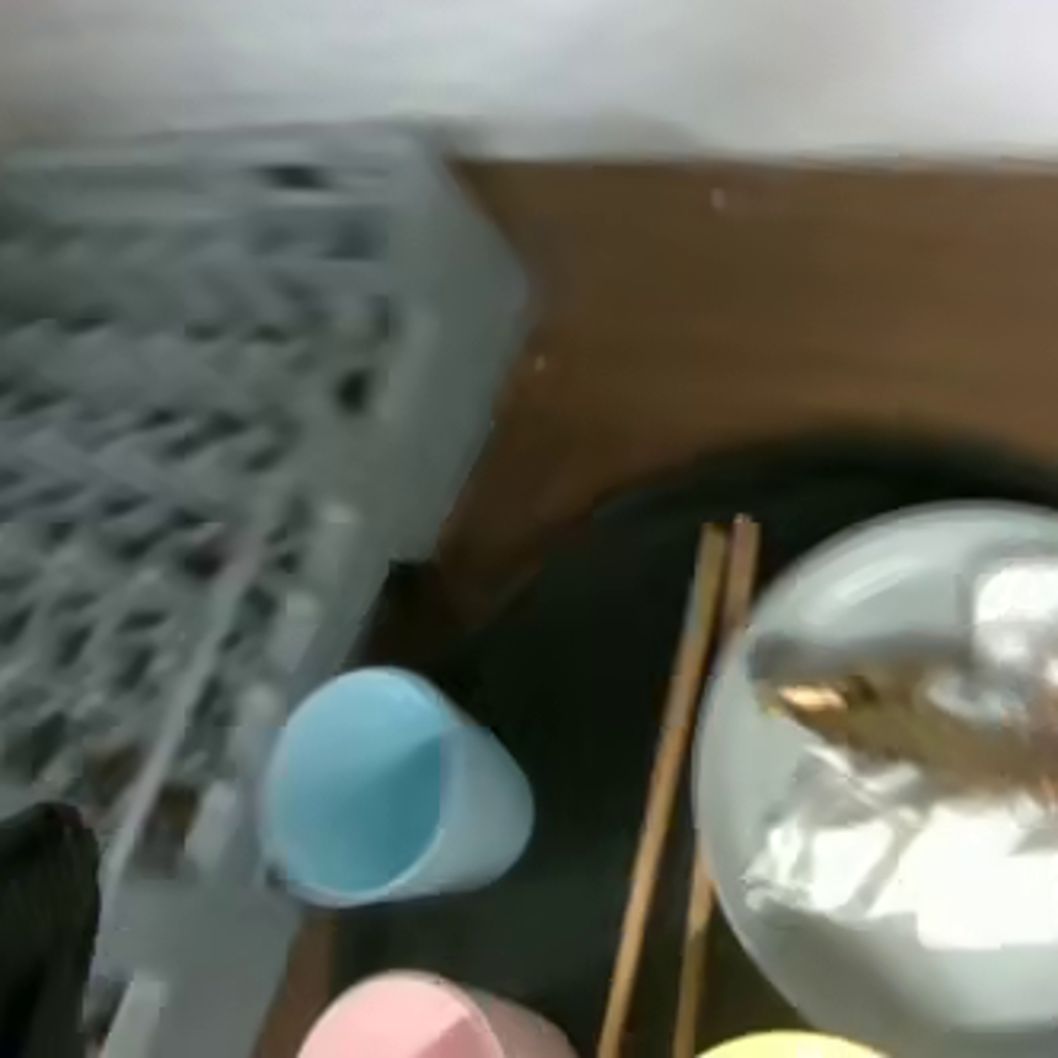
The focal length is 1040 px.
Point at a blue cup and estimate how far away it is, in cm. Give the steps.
Position in the image: (396, 807)
Opposite edges: (375, 671), (407, 895)
Size in the image = sqrt((407 - 375)**2 + (895 - 671)**2) = 226 px
Real size ~ 7.6 cm
Depth = focal length * real size / size in the image = 1040 * 7.6 / 226 = 35.0 cm
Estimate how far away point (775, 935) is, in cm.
34.9
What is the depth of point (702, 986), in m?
0.357
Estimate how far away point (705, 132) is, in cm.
51.1
